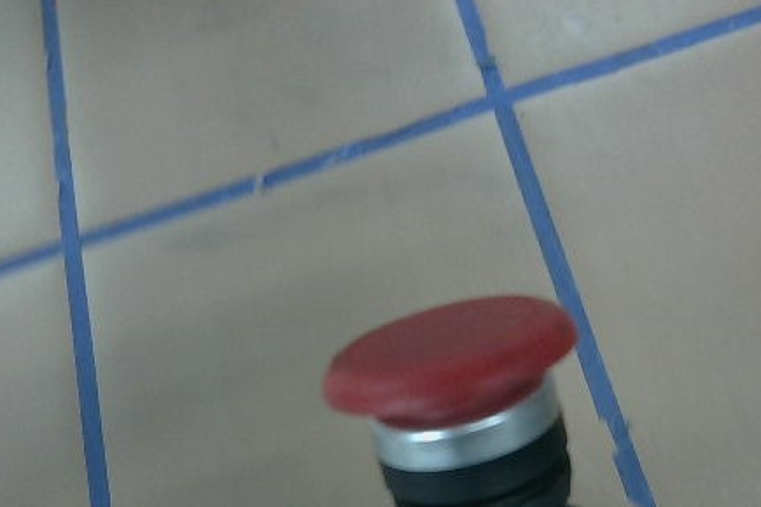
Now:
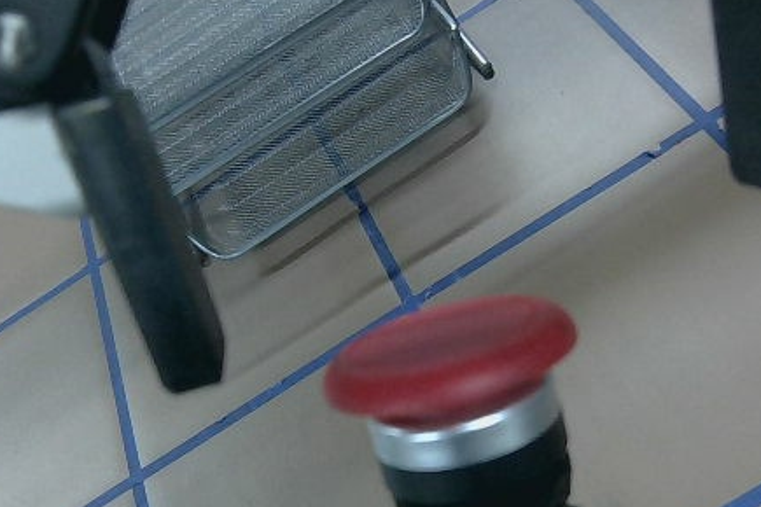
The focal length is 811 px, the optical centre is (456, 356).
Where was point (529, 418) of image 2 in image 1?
moved
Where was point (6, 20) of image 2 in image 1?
moved
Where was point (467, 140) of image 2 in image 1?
out of view
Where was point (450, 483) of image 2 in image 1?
moved
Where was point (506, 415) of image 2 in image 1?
moved
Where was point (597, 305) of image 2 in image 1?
out of view
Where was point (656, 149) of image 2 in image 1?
out of view
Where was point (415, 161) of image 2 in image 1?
out of view
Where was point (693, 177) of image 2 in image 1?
out of view
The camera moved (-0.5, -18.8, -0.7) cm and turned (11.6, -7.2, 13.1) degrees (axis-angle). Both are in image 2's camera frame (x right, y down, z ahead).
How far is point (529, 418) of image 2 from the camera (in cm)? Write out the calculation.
In image 1: it moved, so can't triangulate
Depth by eye ~ 11.4 cm
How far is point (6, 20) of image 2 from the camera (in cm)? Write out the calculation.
In image 1: it moved, so can't triangulate
Depth by eye ~ 8.8 cm
